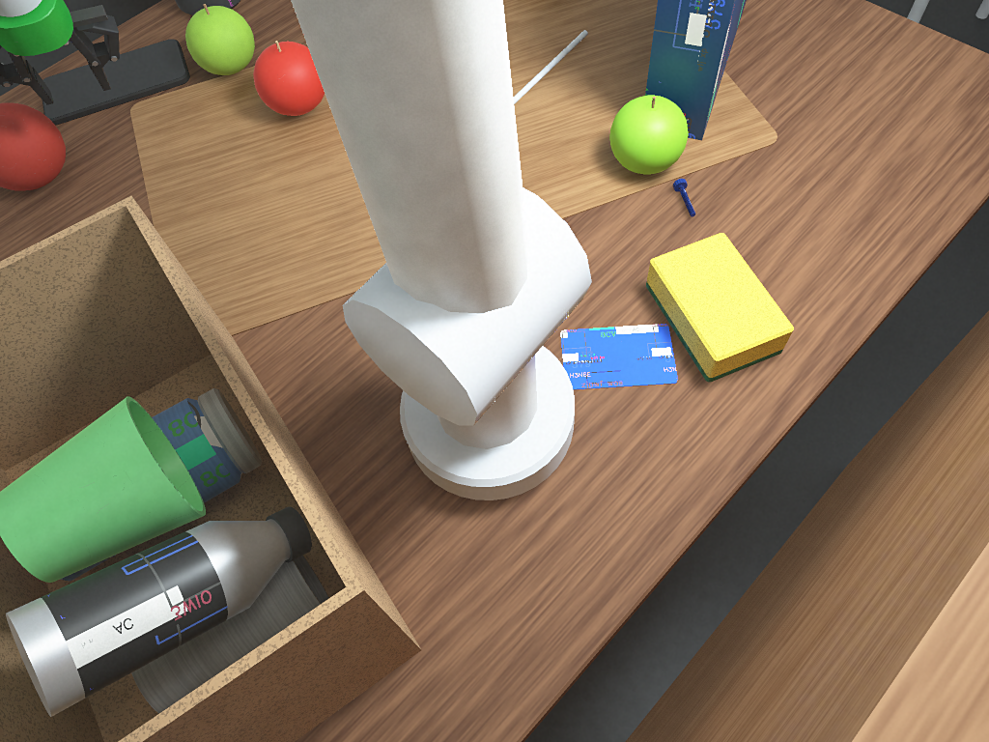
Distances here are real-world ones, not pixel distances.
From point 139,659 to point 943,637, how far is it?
0.352 metres

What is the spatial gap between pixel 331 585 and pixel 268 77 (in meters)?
0.467

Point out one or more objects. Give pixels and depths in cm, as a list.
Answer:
- card (618, 356): 58.1 cm
- bolt (682, 187): 65.1 cm

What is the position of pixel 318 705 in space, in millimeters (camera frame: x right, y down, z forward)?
(-103, 196, 435)

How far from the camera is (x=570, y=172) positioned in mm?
678

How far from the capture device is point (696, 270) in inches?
22.61

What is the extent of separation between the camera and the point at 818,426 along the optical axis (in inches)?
55.77

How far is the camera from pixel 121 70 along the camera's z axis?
2.568ft

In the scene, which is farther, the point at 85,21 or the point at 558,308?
the point at 85,21

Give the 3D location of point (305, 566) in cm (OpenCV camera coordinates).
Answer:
(-12.8, 13.3, 50.6)

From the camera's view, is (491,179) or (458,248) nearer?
(491,179)

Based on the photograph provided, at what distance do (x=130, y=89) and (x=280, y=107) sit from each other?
0.607ft

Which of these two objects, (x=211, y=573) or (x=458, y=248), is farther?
(x=211, y=573)

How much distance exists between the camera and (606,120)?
707 millimetres

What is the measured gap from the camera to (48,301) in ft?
1.581

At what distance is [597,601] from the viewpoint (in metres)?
0.493

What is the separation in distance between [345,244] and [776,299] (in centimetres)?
36.6

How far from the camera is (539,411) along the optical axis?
1.723 feet
